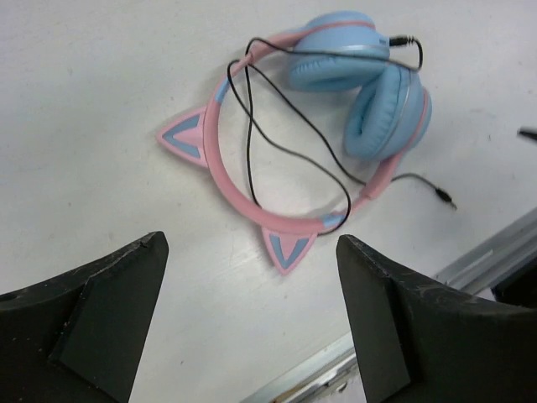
With the gripper as reference, the pink plastic cat-ear headband near (190, 138) sits to the left.
